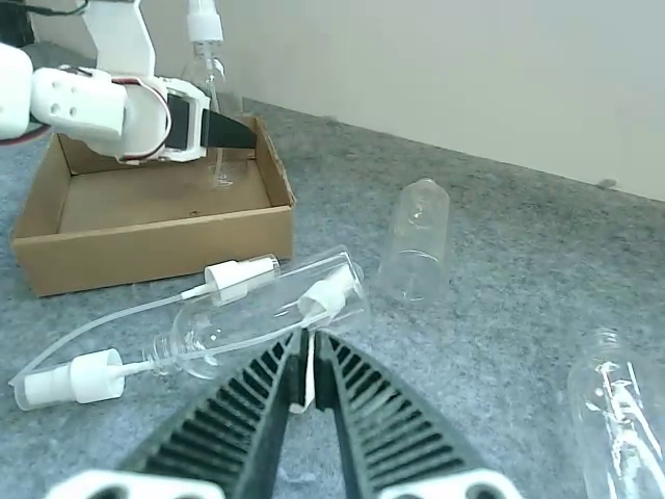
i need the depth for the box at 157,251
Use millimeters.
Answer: roughly 271 millimeters
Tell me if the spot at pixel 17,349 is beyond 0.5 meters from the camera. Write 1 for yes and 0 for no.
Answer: 0
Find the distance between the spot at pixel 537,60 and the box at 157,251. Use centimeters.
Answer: roughly 32 centimeters
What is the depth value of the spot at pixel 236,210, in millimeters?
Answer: roughly 346 millimeters
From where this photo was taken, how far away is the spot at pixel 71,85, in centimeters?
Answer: roughly 21 centimeters
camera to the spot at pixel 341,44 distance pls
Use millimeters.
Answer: roughly 438 millimeters
